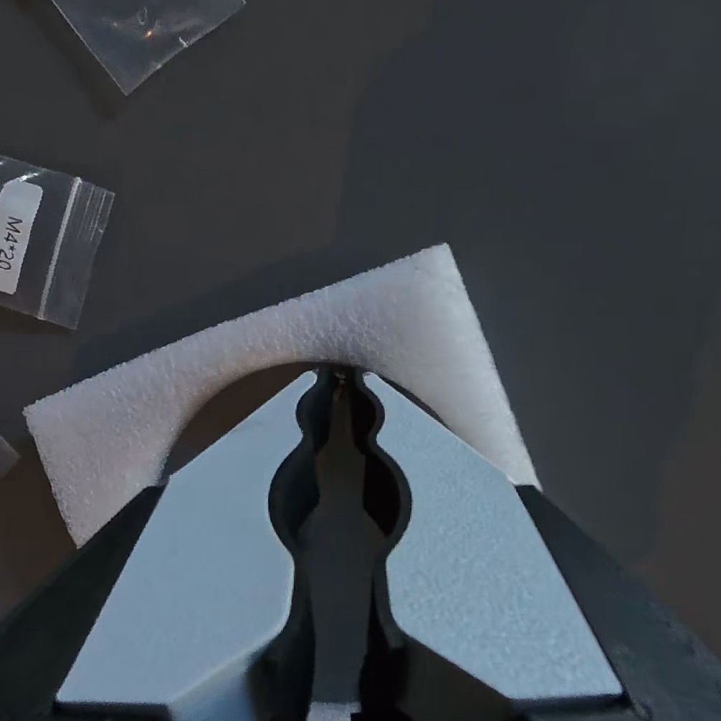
1. When you look at this photo, can you tell me which of the two, the surface at column 95, row 704 or the surface at column 259, row 262, is positioned farther away from the camera that took it?
the surface at column 259, row 262
2. What depth would a depth sensor at the camera report for the surface at column 363, row 709? [mm]
143 millimetres
3. Measure the straight-line distance from the surface at column 259, row 262 to the surface at column 95, row 704. [mm]
119 millimetres
4. Along the viewing direction, how far away is the surface at column 127, row 494? [mm]
145 millimetres
5. the depth at the surface at column 554, row 471? [mm]
151 millimetres
6. camera to the surface at column 312, row 524 distance pls
[mm]
152 millimetres
7. Estimate how far from the lens the surface at column 46, row 450 is. [mm]
146 millimetres
